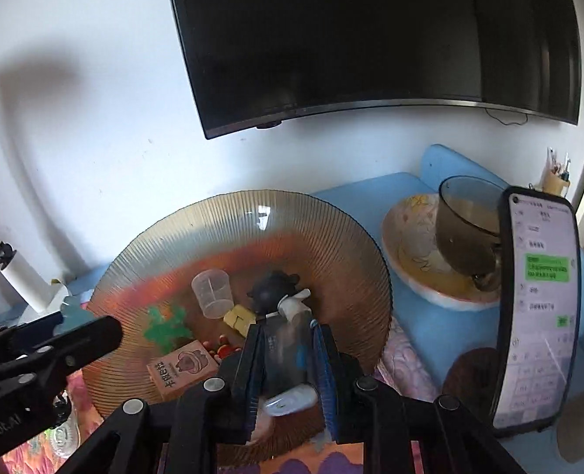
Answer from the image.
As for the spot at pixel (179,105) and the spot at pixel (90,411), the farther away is the spot at pixel (179,105).
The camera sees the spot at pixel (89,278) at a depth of 14 in.
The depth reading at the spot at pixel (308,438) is 4 in.
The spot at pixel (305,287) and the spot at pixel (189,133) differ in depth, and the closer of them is the spot at pixel (305,287).
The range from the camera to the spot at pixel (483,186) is 10 in.
